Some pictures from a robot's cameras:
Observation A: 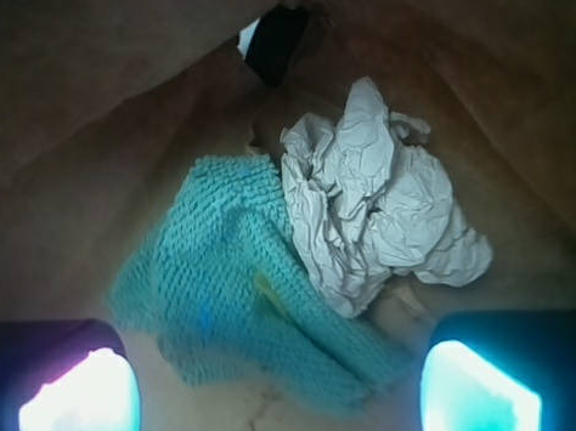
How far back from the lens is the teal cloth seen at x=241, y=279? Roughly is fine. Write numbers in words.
five inches
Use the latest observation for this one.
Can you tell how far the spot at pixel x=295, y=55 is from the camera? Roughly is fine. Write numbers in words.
six inches
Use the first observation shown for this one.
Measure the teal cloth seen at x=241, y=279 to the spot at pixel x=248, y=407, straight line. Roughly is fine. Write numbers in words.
two inches
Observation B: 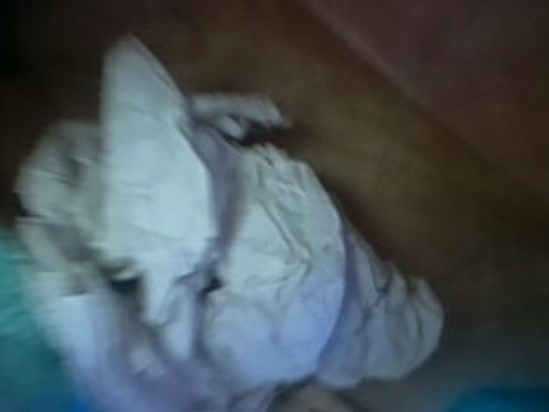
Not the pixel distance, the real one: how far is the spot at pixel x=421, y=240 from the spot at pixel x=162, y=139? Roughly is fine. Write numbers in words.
two inches
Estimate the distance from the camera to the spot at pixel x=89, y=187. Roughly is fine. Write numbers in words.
three inches
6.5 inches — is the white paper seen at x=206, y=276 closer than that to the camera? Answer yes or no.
yes
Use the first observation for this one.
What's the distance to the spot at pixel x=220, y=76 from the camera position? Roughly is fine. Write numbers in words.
six inches
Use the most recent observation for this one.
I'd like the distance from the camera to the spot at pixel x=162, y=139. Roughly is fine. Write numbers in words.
three inches
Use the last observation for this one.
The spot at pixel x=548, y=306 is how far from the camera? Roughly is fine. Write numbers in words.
four inches
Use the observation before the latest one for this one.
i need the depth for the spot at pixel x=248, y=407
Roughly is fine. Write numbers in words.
five inches
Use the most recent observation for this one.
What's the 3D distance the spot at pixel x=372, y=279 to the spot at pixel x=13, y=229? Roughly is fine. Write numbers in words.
two inches
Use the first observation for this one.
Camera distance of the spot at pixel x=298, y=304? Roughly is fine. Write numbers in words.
five inches
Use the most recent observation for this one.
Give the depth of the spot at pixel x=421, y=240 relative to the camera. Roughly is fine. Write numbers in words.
four inches
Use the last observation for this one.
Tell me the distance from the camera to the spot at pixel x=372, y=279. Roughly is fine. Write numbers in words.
three inches
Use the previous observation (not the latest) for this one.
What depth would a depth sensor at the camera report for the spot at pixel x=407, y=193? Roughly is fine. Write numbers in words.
four inches
